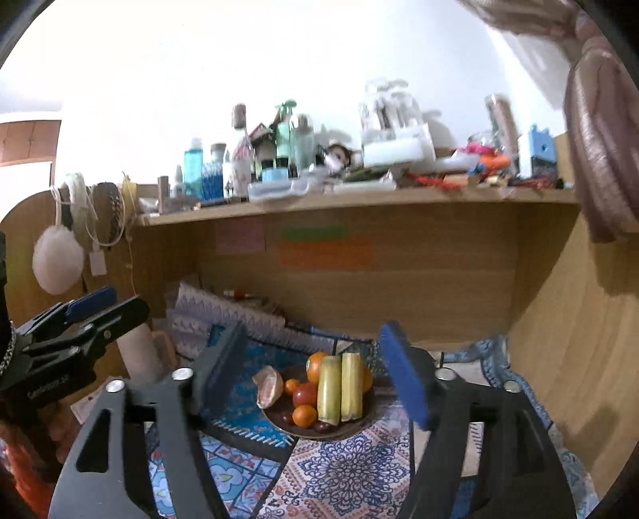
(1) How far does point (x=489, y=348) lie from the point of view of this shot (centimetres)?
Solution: About 39 centimetres
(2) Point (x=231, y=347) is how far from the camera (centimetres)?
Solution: About 9 centimetres
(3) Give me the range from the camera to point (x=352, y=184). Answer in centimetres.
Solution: About 26 centimetres
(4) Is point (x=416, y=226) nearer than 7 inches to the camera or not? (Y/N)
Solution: N
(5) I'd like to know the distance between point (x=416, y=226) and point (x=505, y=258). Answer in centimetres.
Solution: About 20 centimetres
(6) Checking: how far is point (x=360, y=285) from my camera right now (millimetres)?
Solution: About 500 millimetres
